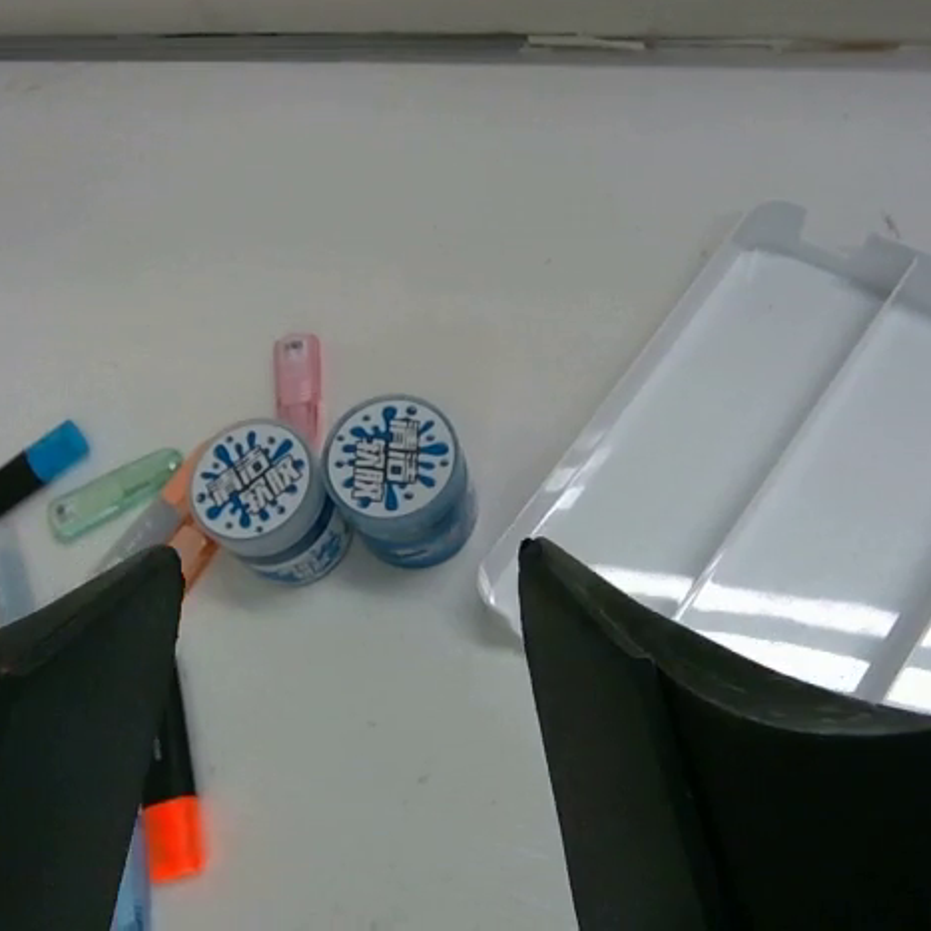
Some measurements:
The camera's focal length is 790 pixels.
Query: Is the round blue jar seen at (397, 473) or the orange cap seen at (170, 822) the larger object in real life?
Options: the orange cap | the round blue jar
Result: the round blue jar
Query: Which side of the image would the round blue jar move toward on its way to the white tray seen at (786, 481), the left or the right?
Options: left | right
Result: right
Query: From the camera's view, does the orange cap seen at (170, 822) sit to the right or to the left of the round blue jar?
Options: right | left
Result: left
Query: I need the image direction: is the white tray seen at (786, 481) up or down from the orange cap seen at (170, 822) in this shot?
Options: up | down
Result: up
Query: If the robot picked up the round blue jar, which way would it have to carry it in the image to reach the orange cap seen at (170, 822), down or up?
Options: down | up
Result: down
